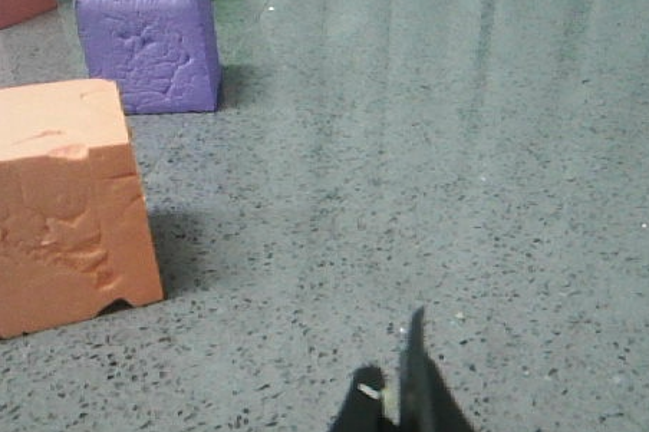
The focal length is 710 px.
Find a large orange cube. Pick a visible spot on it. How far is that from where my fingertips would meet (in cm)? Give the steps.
Where the fingertips would meet: pixel (402, 418), depth ≈ 11.7 cm
Large orange cube: pixel (35, 217), depth ≈ 20.6 cm
Ahead = object depth − fingertip depth = 20.6 − 11.7 = 8.9 cm
Right of the fingertips ≈ -10.4 cm
Down from the fingertips ≈ -3.4 cm
Distance = √(ahead² + right² + down²) = √(8.9² + (-10.4)² + (-3.4)²) = 14.1 cm
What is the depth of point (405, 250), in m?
0.264
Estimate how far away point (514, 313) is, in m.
0.232
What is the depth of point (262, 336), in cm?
22.2
